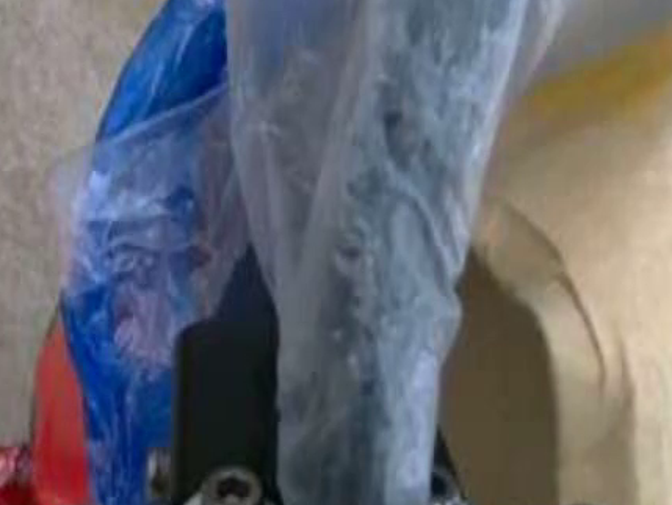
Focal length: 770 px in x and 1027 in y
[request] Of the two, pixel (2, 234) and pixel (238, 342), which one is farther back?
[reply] pixel (2, 234)
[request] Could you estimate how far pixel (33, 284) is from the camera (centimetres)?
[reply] 43.4
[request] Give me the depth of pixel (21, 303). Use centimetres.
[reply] 42.4
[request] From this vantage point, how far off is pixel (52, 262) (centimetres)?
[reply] 45.0
